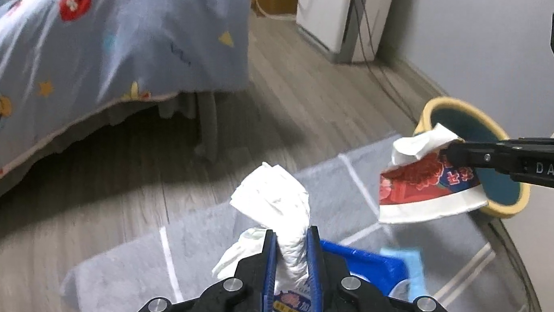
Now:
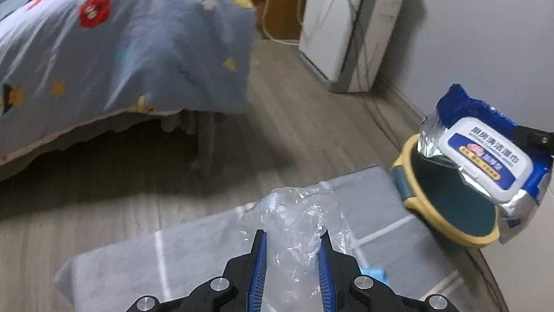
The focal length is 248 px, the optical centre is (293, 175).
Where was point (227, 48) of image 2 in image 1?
[222, 22]
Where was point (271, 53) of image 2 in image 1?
[268, 29]
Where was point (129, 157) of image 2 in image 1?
[129, 150]
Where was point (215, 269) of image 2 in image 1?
[229, 264]
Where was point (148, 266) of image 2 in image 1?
[155, 268]
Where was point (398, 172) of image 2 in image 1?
hidden
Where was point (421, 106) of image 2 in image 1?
[428, 72]
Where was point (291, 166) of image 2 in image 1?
[301, 142]
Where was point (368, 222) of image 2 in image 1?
hidden
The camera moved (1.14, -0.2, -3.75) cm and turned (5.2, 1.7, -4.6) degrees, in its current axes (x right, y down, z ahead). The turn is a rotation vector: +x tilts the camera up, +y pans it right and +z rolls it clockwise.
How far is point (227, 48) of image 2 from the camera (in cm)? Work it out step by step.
In image 1: (222, 22)
Lens distortion: too large to triangulate
Depth ~ 44.6 cm
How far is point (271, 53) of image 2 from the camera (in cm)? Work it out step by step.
In image 1: (268, 29)
Lens distortion: too large to triangulate
Depth ~ 119.3 cm
